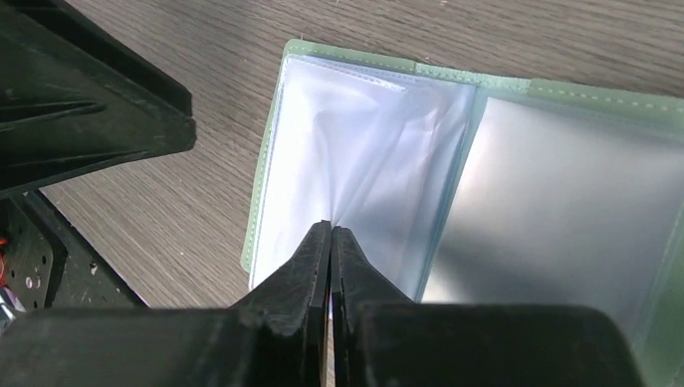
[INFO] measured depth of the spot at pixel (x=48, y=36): 0.132 metres.
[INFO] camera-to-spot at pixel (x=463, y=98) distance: 0.141 metres.
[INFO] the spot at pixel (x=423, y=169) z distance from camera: 0.146 metres.
